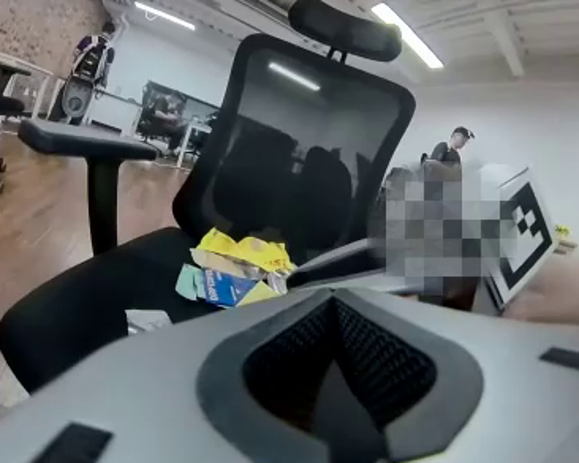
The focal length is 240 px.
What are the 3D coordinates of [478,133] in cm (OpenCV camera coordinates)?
(245.5, -116.8, 235.3)

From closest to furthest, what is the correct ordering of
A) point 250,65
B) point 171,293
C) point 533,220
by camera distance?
point 533,220 < point 171,293 < point 250,65

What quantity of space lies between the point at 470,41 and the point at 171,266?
3725 mm

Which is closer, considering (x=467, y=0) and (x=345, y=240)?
(x=345, y=240)

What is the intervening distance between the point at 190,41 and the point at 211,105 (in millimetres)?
1236

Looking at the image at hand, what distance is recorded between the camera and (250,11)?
8.385 ft

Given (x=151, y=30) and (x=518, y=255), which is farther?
(x=151, y=30)

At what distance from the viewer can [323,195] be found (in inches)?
22.48

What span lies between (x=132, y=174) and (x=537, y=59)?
16.217 ft

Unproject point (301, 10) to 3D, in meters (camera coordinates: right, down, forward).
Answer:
(0.013, -0.624, 0.499)

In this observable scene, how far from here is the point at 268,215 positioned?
0.573 meters

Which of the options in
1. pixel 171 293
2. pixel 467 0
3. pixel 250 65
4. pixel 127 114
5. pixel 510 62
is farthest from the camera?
pixel 127 114

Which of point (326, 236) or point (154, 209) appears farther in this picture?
point (154, 209)

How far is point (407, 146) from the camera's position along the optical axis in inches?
129.88

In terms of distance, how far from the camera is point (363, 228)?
1.895 feet

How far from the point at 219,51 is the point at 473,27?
410.4 centimetres

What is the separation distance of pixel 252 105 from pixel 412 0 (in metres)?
2.928

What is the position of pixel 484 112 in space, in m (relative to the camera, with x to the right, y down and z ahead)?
(2.542, -1.431, 2.233)

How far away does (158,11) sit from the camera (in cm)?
273.0

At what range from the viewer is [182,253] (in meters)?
0.452

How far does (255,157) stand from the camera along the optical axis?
0.544m

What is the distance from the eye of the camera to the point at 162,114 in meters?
3.664

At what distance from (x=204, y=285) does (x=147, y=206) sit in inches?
66.76
